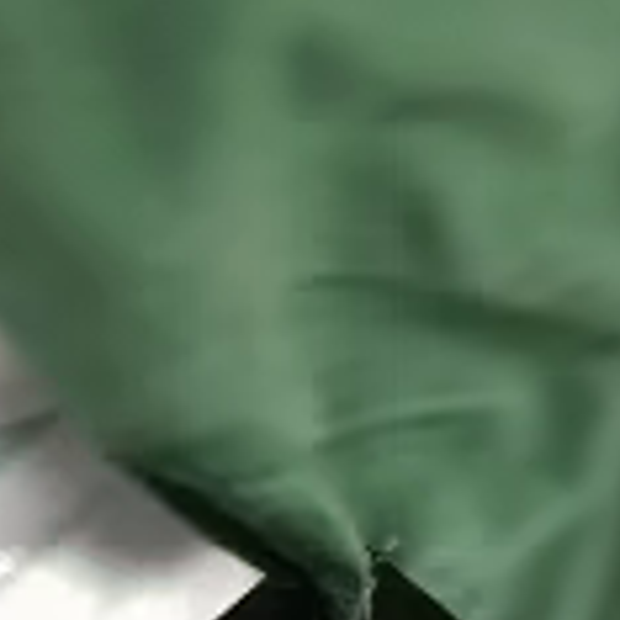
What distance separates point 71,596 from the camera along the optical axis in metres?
0.162

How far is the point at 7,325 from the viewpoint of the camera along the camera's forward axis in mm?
138

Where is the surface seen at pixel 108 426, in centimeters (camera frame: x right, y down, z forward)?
(-2.4, 1.4, 15.2)

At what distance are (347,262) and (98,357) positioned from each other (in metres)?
0.040

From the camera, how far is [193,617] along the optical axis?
0.181m

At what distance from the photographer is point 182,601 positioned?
17.8cm

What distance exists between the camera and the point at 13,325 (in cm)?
13.8

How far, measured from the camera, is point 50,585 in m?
0.158

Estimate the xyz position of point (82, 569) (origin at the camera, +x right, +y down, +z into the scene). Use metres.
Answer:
(-0.029, 0.033, 0.161)

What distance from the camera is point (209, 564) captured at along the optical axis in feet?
0.586

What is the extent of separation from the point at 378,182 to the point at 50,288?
0.048m

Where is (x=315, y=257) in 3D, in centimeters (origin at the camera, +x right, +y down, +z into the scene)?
(0.1, -0.7, 16.7)

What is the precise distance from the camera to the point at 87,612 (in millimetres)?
165

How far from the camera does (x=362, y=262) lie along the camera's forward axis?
0.173m
